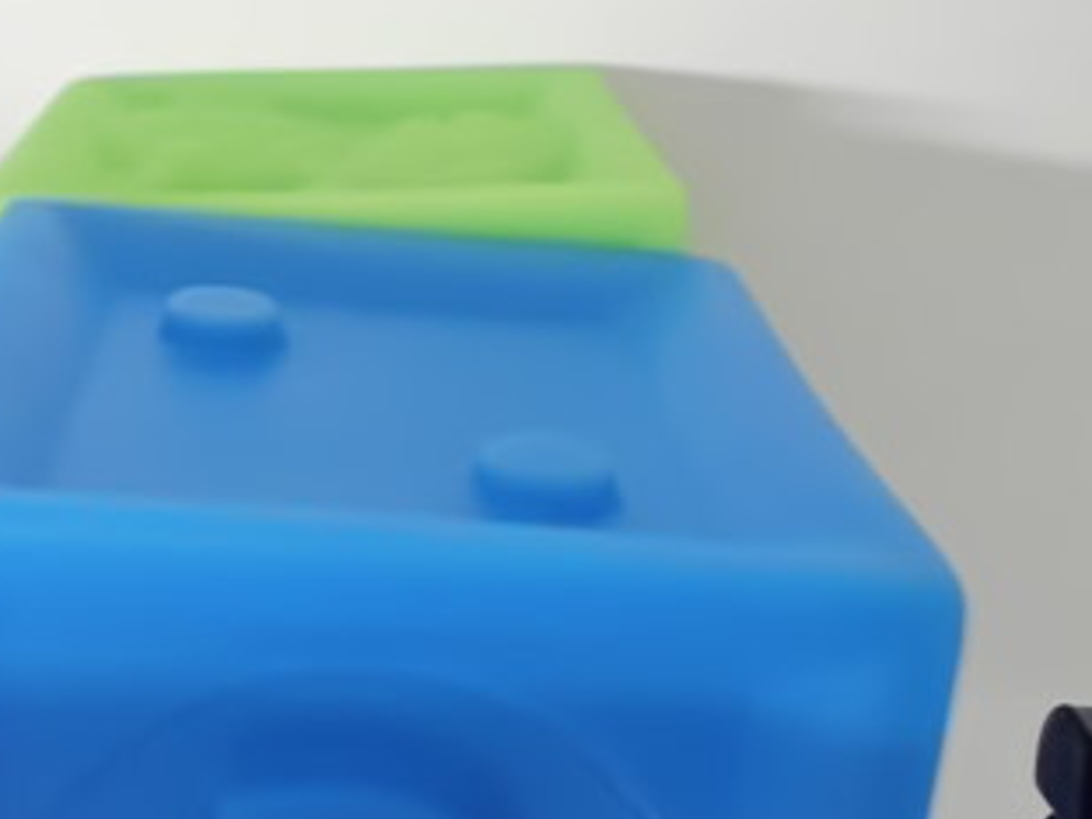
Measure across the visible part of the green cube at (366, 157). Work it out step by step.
Real size ≈ 5.2 cm
Edges: (8, 157), (656, 157)
Apparent size = 656 - 8 = 648 px
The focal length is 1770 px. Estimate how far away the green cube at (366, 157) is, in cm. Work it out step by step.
Distance from the camera = focal length × real size / apparent size = 1770 × 5.2 / 648 = 14.2 cm
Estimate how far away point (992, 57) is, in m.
0.174
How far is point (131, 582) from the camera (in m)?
0.080
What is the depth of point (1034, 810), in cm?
19.7
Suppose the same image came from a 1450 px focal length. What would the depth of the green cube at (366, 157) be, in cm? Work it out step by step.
Distance from the camera = focal length × real size / apparent size = 1450 × 5.2 / 648 = 11.6 cm
